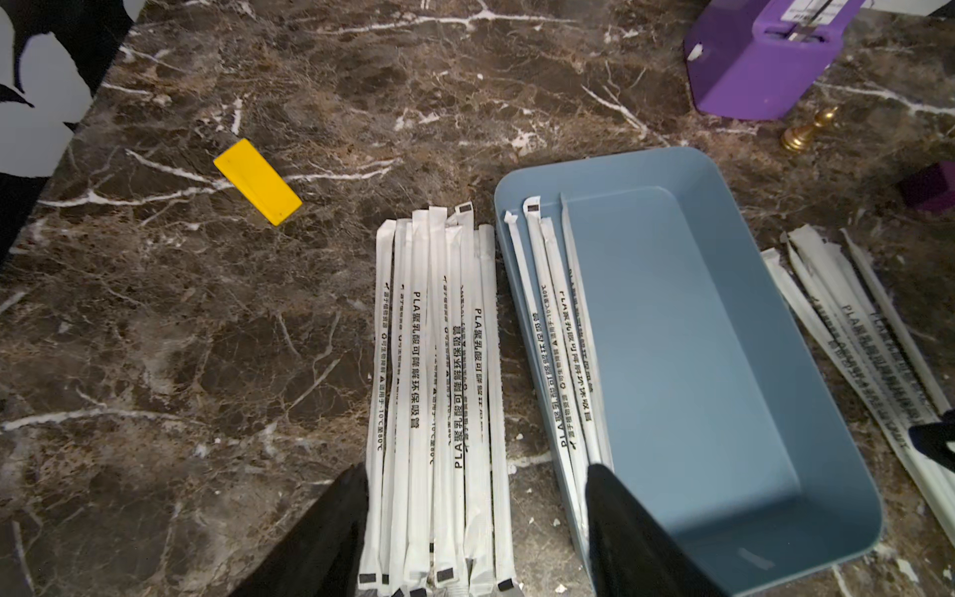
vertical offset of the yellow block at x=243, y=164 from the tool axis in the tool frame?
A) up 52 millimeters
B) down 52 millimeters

A

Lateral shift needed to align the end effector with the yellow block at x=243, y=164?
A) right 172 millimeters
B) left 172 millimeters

B

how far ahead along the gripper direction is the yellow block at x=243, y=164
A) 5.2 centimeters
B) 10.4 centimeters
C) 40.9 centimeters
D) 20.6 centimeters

D

